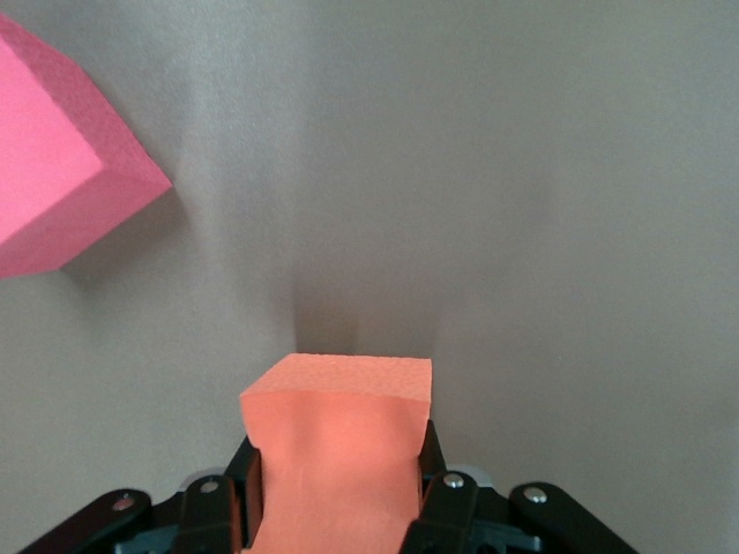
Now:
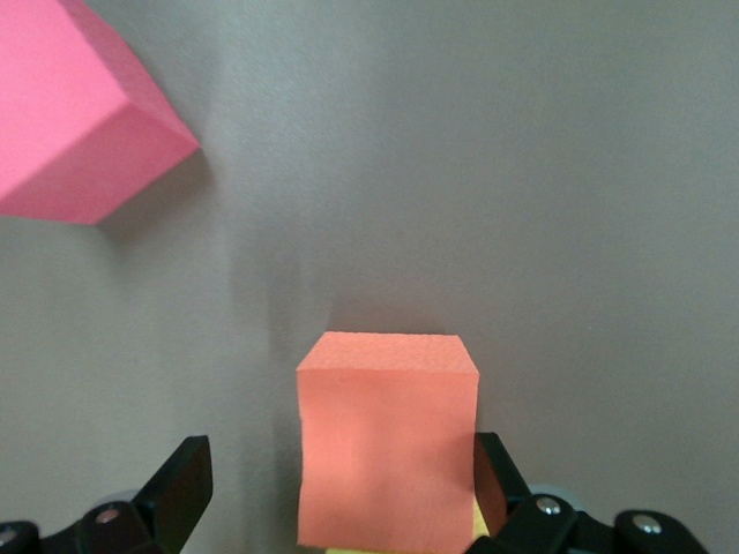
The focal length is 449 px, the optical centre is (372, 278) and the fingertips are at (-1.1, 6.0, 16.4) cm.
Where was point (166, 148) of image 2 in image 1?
[138, 194]
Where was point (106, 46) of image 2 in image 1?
[71, 94]
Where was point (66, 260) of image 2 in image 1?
[28, 306]
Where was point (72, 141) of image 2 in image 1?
[45, 209]
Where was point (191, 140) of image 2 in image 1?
[163, 182]
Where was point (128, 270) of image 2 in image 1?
[97, 315]
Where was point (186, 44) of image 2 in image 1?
[153, 76]
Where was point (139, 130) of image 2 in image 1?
[111, 188]
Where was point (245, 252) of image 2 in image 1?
[222, 292]
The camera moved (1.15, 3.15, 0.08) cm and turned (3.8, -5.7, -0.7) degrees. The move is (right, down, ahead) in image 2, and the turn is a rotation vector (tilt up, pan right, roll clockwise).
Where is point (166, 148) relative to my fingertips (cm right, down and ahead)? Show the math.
Match in image 1: (138, 194)
Lens distortion: small
Corrected for the turn = (138, 194) rotated by (-3.8, 5.7, 0.7) degrees = (195, 225)
Disparity in y = 225 - 148 = 77 px
Pixels from centre = 225 - 278 = -53 px
Depth = (focal length * move down - pixels from centre * move ahead) / disparity = (449 * 3.15 - (-53) * 0.08) / 77 = (1414.35 - (-4.24)) / 77 = 1418.59 / 77 = 18.4 cm
Right of the camera = (x - centre x) * depth / focal length = (166 - 372) * 18.4 / 449 = -8.4 cm
Down from the camera = (y - centre y) * depth / focal length = (148 - 278) * 18.4 / 449 = -5.3 cm
Offset = (right, down, depth) - fingertips = (-8.4, -5.3, 18.4) - (-1.1, 6.0, 16.4) = (-7.3, -11.3, 2.0) cm
Would the fingertips close on that exact spot? no
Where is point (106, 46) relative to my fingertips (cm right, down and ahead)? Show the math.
Match in image 1: (71, 94)
Lens distortion: small
Corrected for the turn = (71, 94) rotated by (-3.8, 5.7, 0.7) degrees = (140, 134)
Disparity in y = 134 - 46 = 88 px
Pixels from centre = 134 - 278 = -144 px
Depth = (focal length * move down - pixels from centre * move ahead) / disparity = (449 * 3.15 - (-144) * 0.08) / 88 = (1414.35 - (-11.52)) / 88 = 1425.87 / 88 = 16.2 cm
Right of the camera: about -9.8 cm
Down from the camera: about -8.6 cm
Offset = (right, down, depth) - fingertips = (-9.8, -8.6, 16.2) - (-1.1, 6.0, 16.4) = (-8.7, -14.6, -0.2) cm
Would the fingertips close on that exact spot? no
